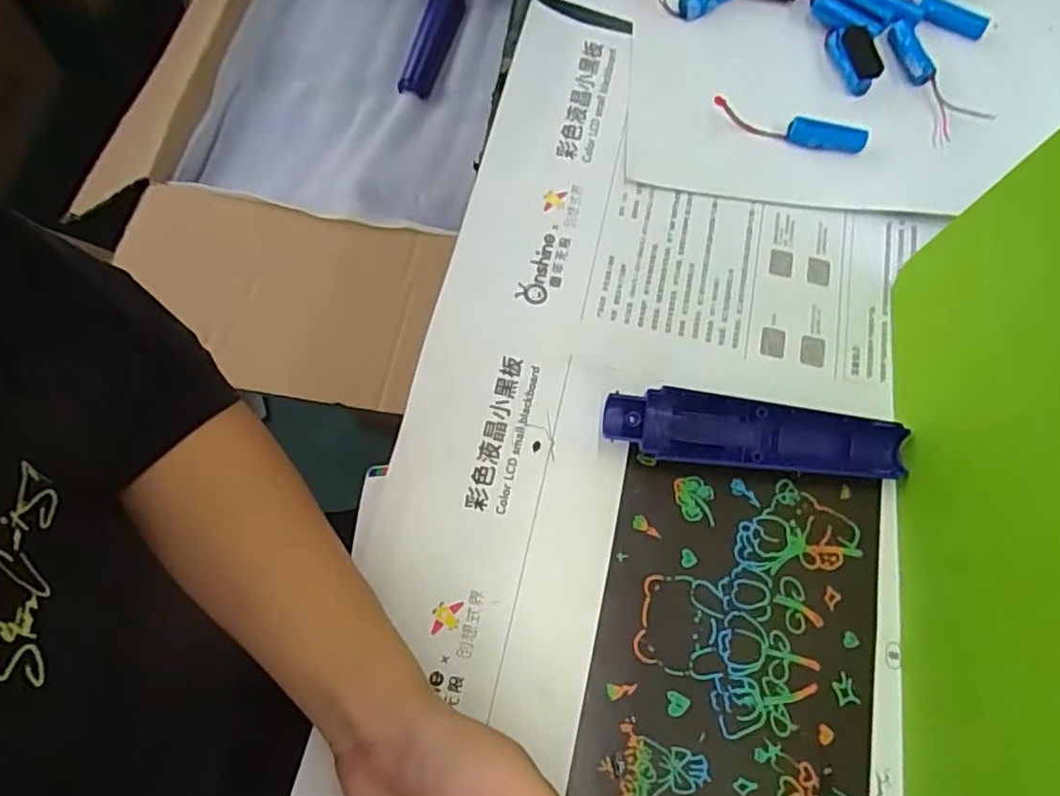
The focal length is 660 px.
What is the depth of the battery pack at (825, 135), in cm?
44.5
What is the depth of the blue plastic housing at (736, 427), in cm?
36.3
